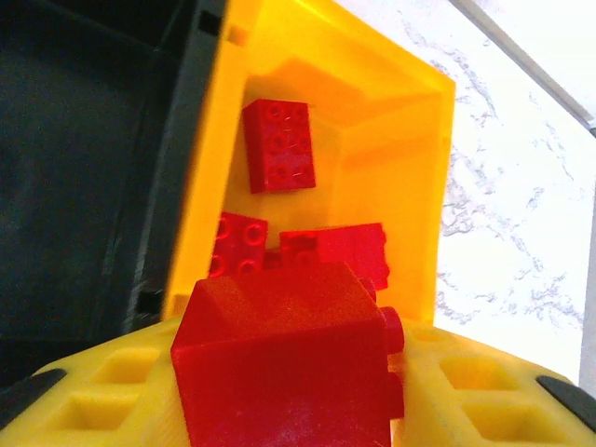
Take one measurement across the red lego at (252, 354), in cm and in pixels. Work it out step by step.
Physical size ~ 4.0 cm
Edge pixels: (171, 354), (388, 354)
Size in the image = 388 - 171 = 217 px
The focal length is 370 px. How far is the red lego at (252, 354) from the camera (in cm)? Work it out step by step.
Depth = focal length * physical size / size in the image = 370 * 4.0 / 217 = 6.8 cm
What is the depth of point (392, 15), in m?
0.273
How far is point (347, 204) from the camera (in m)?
0.221
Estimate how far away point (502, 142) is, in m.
0.346
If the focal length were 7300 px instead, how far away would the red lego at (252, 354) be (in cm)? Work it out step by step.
Depth = focal length * physical size / size in the image = 7300 * 4.0 / 217 = 134.6 cm
